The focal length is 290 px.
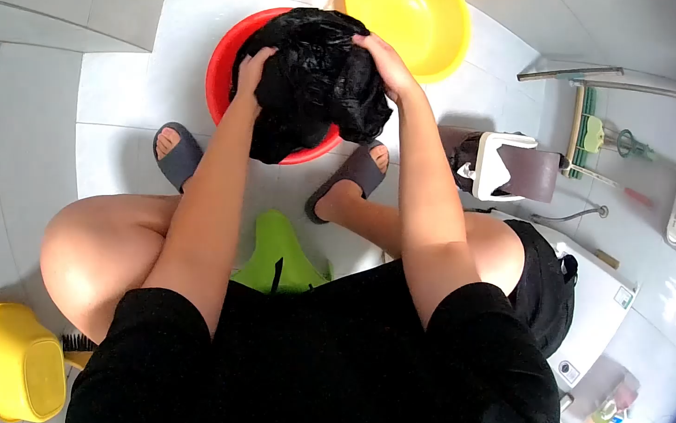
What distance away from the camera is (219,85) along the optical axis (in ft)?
1.74

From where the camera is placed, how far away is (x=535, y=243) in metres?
0.65

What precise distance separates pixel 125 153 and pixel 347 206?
1.996ft

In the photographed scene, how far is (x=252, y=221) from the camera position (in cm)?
76.4

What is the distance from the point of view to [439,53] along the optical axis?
0.70 metres

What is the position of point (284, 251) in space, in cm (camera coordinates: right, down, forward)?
(-13.0, 9.9, 69.5)

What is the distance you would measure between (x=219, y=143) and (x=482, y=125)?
90.4 cm

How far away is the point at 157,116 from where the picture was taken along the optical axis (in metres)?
0.58

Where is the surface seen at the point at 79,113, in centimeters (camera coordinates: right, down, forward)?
(-68.6, -24.6, 49.9)

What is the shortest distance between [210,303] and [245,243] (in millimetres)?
403

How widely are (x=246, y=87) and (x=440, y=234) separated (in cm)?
37.2

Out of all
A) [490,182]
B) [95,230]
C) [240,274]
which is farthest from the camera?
[490,182]

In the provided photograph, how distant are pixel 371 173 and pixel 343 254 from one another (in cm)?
32.4

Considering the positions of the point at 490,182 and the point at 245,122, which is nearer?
the point at 245,122

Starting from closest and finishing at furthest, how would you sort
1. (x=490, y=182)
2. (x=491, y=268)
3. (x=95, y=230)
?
1. (x=95, y=230)
2. (x=491, y=268)
3. (x=490, y=182)

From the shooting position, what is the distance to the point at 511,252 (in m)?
0.42

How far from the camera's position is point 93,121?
0.52 metres

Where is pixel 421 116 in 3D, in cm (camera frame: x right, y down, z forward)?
(13.4, -14.4, 41.9)

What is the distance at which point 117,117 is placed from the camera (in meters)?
0.55

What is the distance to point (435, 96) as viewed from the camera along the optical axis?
2.755 feet

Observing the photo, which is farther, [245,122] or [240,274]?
[240,274]

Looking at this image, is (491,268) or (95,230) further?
(491,268)

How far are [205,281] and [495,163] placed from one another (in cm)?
71.6
